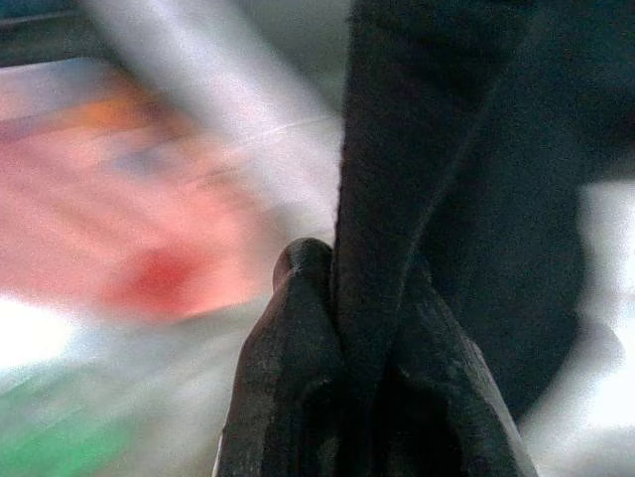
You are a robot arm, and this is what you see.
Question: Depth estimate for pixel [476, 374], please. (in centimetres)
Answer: Approx. 5.6 centimetres

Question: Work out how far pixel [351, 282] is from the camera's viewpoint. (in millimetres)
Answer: Approx. 62 millimetres

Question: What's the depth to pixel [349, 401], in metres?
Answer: Approx. 0.059 metres

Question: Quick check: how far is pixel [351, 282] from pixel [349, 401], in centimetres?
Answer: Approx. 1.7 centimetres

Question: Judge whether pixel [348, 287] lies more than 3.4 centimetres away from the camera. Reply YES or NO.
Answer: YES

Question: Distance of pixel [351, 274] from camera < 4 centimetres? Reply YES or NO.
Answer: NO

